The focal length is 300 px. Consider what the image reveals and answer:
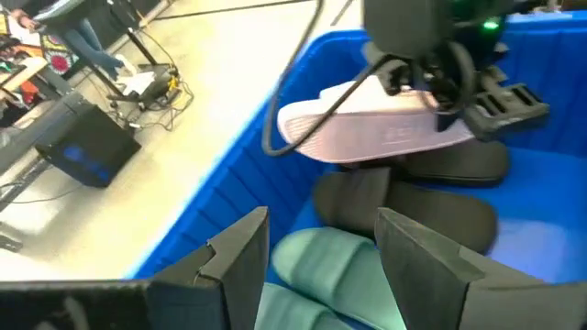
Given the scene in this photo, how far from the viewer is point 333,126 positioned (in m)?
0.32

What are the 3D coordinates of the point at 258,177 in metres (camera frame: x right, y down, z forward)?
(-0.052, 0.013, 0.415)

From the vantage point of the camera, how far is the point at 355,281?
38.1 centimetres

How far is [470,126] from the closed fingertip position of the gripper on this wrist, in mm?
191

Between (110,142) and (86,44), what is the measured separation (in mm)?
979

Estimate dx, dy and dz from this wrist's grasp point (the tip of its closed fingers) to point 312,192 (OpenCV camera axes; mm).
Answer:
(17, 22, 389)

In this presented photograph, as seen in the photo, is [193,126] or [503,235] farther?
[193,126]

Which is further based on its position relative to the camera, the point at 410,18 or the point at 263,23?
the point at 263,23

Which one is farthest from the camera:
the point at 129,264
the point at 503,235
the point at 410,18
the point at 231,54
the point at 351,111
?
the point at 231,54

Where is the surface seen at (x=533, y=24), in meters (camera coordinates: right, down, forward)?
(0.263, -0.159, 0.325)

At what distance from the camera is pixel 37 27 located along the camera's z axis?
92.02 inches

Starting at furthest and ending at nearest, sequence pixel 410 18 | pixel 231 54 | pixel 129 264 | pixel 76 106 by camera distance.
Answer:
pixel 231 54
pixel 76 106
pixel 129 264
pixel 410 18

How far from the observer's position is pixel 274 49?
2593 mm

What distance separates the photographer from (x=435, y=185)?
45.3cm

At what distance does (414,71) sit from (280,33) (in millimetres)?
2788

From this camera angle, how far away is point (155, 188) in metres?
2.04

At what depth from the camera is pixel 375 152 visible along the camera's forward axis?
1.173 ft

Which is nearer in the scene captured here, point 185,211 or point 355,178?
point 185,211

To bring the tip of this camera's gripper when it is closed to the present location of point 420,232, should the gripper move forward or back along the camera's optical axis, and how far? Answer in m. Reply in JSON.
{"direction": "back", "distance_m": 0.026}

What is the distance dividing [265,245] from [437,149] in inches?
17.35

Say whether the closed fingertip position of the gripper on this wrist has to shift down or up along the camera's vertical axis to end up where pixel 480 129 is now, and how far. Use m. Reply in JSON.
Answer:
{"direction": "up", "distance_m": 0.048}

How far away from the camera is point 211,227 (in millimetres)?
362

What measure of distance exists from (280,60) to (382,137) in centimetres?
229.0

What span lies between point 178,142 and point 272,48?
1.17 meters

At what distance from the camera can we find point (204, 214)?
0.35 m

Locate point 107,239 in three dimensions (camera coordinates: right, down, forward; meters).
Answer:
(-1.204, 0.461, 1.884)

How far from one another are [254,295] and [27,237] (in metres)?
2.95
